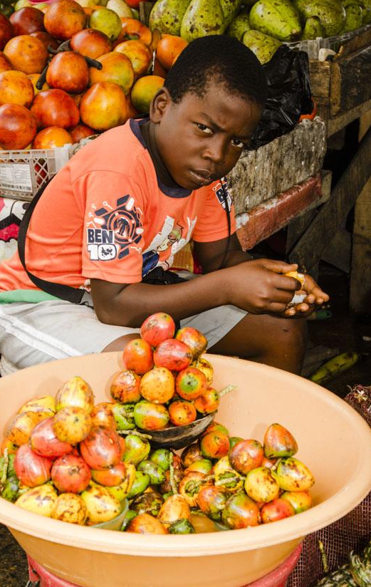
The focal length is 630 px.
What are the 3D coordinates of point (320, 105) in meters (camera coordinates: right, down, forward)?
(0.83, -1.14, 3.85)

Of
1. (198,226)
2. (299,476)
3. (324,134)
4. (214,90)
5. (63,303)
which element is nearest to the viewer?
(299,476)

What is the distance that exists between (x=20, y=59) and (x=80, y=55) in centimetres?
40

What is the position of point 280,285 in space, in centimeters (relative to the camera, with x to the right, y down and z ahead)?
(28, -2, 189)

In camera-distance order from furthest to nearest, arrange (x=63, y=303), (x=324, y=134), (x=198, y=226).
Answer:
(x=324, y=134) > (x=198, y=226) > (x=63, y=303)

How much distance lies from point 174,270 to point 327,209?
1.56 metres

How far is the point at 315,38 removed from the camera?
420 cm

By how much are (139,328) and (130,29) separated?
265 centimetres

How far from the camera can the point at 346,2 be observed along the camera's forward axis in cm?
456

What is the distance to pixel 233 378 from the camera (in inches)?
68.4

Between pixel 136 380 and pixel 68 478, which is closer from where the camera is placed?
pixel 68 478

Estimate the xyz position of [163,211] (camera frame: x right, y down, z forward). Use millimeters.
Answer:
(-78, -288, 2232)

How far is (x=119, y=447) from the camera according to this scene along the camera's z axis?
1334mm

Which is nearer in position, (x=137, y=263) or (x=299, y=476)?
(x=299, y=476)

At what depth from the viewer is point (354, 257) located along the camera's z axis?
16.1 feet

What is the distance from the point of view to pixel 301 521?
3.72ft

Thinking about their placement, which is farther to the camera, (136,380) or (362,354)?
(362,354)

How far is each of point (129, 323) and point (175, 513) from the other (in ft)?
2.68

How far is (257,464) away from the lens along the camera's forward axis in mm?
1442

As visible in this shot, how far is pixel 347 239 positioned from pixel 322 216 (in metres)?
1.46

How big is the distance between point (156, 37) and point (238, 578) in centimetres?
356

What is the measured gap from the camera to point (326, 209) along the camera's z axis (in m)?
3.94

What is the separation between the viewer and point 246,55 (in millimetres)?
1946
